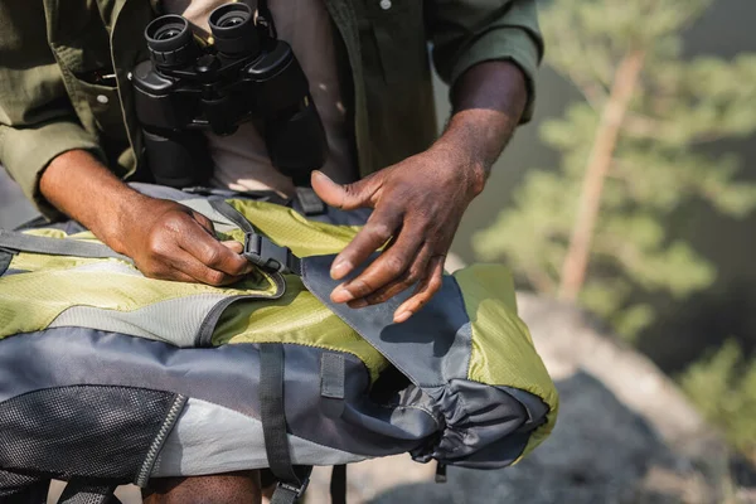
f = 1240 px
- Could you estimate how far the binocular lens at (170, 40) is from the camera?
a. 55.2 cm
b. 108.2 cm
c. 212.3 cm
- b.
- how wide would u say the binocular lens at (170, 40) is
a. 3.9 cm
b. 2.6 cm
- a.
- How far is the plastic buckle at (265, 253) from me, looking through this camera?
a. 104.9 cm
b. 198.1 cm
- a.
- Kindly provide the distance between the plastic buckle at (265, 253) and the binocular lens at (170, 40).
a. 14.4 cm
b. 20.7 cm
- b.
